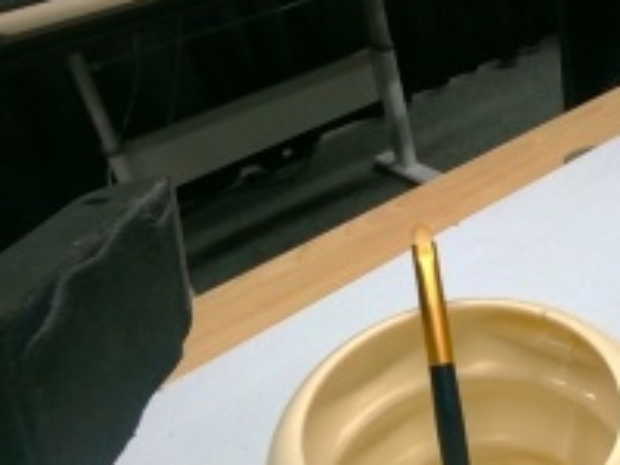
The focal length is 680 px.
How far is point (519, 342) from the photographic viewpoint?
196 mm

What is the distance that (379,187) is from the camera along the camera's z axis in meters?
1.967

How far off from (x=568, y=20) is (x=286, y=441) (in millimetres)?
1482

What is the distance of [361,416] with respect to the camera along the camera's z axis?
202 millimetres

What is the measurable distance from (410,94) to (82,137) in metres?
1.237

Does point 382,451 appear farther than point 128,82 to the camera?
No

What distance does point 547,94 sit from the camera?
227.1 centimetres

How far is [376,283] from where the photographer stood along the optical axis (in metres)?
0.393

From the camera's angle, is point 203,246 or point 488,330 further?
point 203,246

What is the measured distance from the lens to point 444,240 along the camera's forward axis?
1.354 ft

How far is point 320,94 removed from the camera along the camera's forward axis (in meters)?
1.890

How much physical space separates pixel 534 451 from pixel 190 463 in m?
0.164

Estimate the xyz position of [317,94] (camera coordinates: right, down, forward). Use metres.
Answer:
(0.029, -0.381, 1.891)

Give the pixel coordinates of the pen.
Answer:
(444,392)

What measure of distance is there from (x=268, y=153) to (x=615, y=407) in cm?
206.9

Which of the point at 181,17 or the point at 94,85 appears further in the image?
the point at 94,85

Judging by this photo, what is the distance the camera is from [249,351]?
1.214ft

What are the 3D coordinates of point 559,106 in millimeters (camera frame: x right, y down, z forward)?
(834, -423, 2152)
